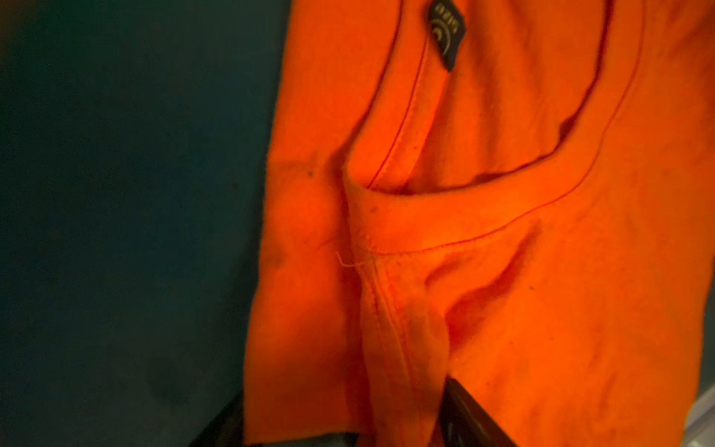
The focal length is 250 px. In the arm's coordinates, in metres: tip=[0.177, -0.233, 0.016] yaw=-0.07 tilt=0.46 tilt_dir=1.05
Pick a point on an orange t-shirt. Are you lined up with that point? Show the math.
Orange t-shirt: at (488, 243)
Spot straight below the gripper: (354, 372)
Offset right in the image ≈ 0.050 m
Offset up in the image ≈ 0.047 m
Image right, in the arm's axes = (cos(yaw), sin(yaw)) = (cos(-0.07), sin(-0.07)) = (0.998, -0.070)
Image up, in the arm's axes = (-sin(yaw), cos(yaw)) = (0.070, 0.998)
Move = offset right · image right + offset up · image up = 0.050 · (0.998, -0.070) + 0.047 · (0.070, 0.998) = (0.053, 0.043) m
Target = tip + move = (0.177, -0.233) + (0.053, 0.043) = (0.230, -0.190) m
Distance to move = √(0.053² + 0.043²) = 0.068 m
Lined up (within 0.02 m)? 0.068 ≥ 0.02, so no
